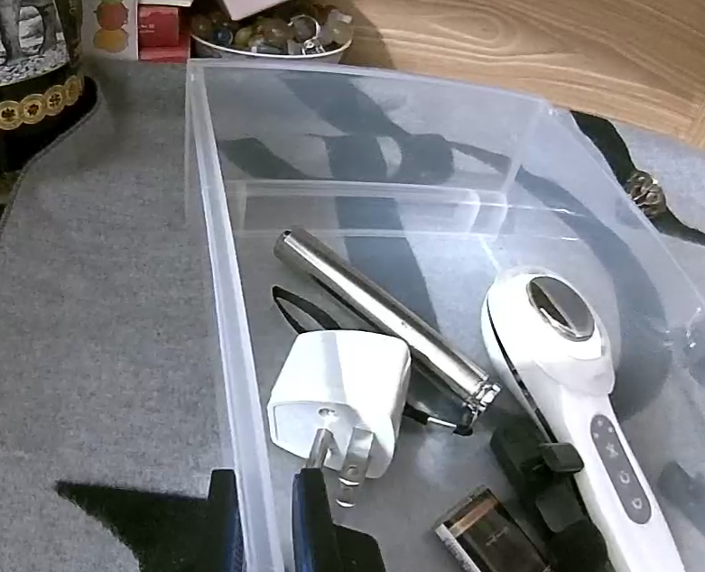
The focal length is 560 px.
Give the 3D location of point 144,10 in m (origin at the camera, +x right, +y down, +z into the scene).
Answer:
(-0.108, -0.157, 0.267)

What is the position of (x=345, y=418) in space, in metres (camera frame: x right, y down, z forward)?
(-0.002, 0.035, 0.146)

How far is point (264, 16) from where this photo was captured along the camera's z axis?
322 millimetres

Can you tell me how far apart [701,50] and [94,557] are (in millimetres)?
639

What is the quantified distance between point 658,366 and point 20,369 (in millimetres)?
232

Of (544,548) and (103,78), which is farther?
(103,78)

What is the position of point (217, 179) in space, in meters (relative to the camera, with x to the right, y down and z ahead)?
(-0.035, -0.029, 0.143)

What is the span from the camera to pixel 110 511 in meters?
0.143

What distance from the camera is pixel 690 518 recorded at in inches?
6.78

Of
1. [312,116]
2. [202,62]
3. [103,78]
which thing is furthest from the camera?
[103,78]

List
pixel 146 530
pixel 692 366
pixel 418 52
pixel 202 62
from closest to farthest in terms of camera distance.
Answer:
1. pixel 146 530
2. pixel 692 366
3. pixel 202 62
4. pixel 418 52

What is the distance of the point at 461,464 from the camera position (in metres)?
0.180

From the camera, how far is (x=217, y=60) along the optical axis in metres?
0.195

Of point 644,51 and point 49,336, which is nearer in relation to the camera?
point 49,336

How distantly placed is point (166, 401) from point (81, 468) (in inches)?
1.46

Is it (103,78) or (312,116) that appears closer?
(312,116)

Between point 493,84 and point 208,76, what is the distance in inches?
13.39

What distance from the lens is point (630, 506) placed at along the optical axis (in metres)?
0.161

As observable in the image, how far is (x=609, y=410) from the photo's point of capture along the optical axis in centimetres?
18.5

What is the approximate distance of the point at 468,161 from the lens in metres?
0.256

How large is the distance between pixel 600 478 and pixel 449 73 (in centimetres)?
37.5

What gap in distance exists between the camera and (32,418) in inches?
6.22

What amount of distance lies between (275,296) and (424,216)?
0.316 ft
